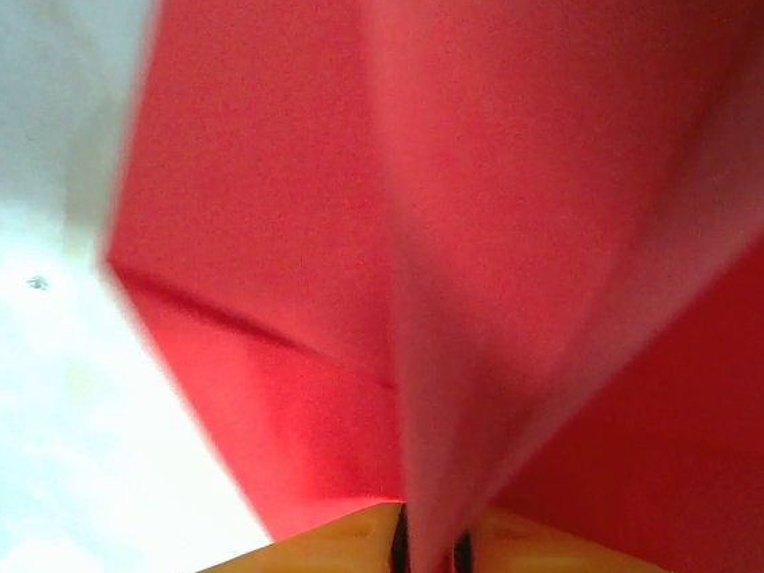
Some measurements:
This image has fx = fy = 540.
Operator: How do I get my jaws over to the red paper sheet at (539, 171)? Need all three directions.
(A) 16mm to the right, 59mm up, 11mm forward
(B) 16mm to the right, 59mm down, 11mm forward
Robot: (A) 16mm to the right, 59mm up, 11mm forward
